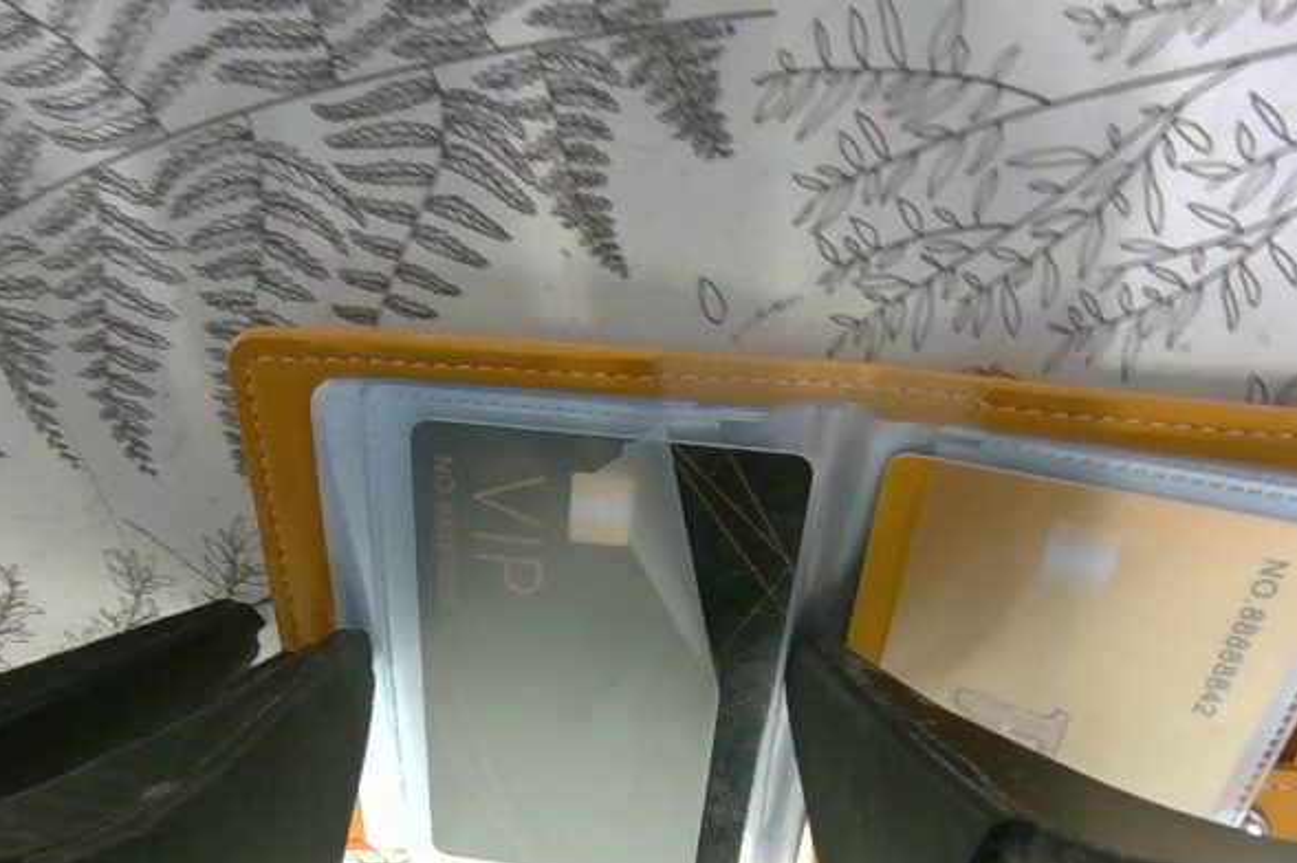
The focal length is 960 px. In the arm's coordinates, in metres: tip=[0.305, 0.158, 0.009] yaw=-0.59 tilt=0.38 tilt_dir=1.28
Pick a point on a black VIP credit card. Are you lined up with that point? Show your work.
Black VIP credit card: at (597, 648)
Spot straight below the gripper: (578, 656)
Offset right in the picture: about 0.003 m
Offset up in the picture: about 0.004 m
Picture right, in the arm's axes = (cos(yaw), sin(yaw)) = (cos(-0.59), sin(-0.59)) = (0.831, -0.556)
Picture up, in the arm's axes = (-sin(yaw), cos(yaw)) = (0.556, 0.831)
Move = offset right * picture right + offset up * picture up = 0.003 * (0.831, -0.556) + 0.004 * (0.556, 0.831) = (0.005, 0.002) m
Goal = tip + move = (0.305, 0.158) + (0.005, 0.002) = (0.310, 0.160) m
Distance to move = sqrt(0.005^2 + 0.002^2) = 0.005 m
Lined up (within 0.02 m)? 0.005 < 0.02, so yes
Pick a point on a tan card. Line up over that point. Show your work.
Tan card: at (1108, 610)
Spot straight below the gripper: (578, 656)
Offset right in the picture: about 0.073 m
Offset up in the picture: about 0.017 m
Picture right, in the arm's axes = (cos(yaw), sin(yaw)) = (cos(-0.59), sin(-0.59)) = (0.831, -0.556)
Picture up, in the arm's axes = (-sin(yaw), cos(yaw)) = (0.556, 0.831)
Move = offset right * picture right + offset up * picture up = 0.073 * (0.831, -0.556) + 0.017 * (0.556, 0.831) = (0.070, -0.026) m
Goal = tip + move = (0.305, 0.158) + (0.070, -0.026) = (0.375, 0.132) m
Distance to move = sqrt(0.070^2 + (-0.026)^2) = 0.075 m
Lined up to begin with (within 0.02 m)? 0.075 >= 0.02, so no
